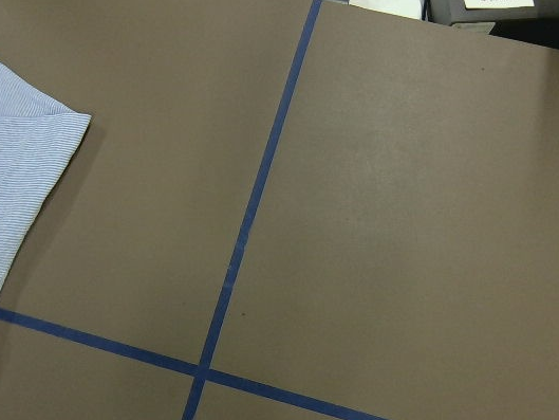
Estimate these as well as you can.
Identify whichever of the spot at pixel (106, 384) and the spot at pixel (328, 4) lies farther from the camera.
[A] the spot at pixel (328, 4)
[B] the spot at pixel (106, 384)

A

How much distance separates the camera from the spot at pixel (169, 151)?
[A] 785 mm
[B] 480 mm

B

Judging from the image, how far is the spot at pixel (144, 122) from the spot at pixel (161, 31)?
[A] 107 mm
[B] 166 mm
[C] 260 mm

A

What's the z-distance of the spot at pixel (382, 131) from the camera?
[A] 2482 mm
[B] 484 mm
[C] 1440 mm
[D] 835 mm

B

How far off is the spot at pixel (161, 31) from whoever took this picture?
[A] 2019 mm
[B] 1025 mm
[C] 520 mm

C

